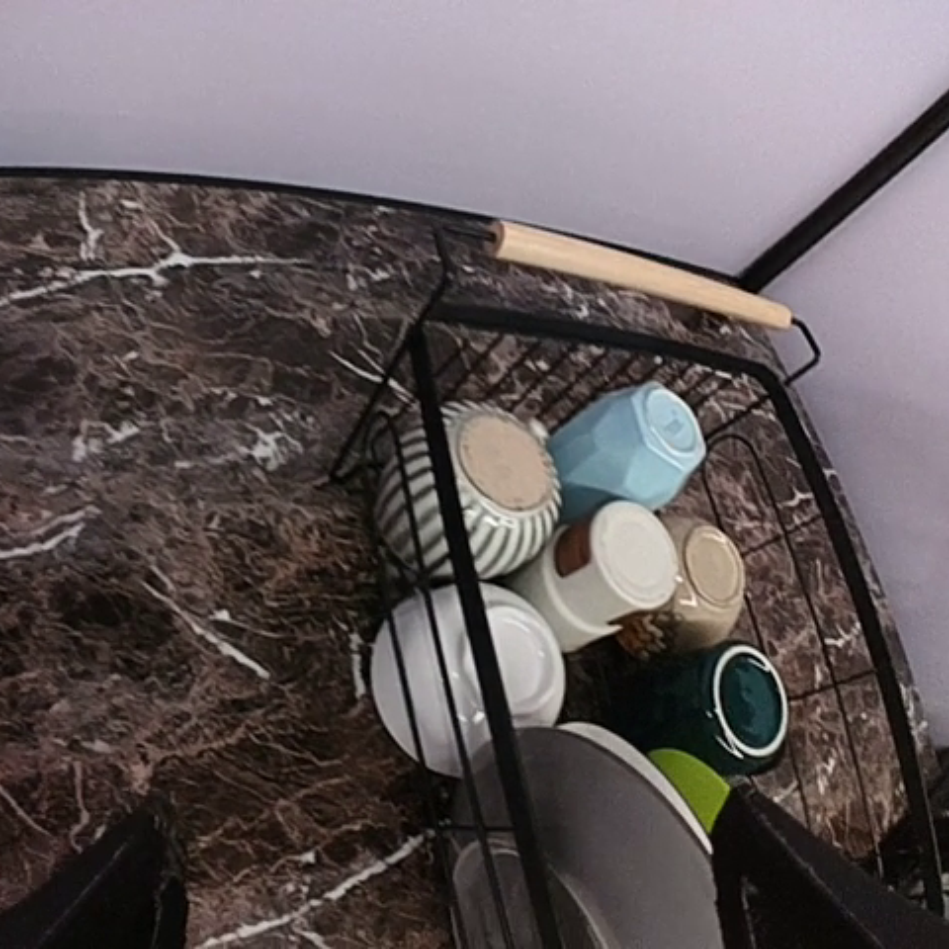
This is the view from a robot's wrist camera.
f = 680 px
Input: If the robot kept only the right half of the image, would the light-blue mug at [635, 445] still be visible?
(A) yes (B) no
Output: A
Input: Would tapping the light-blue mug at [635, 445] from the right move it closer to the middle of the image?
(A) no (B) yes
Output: B
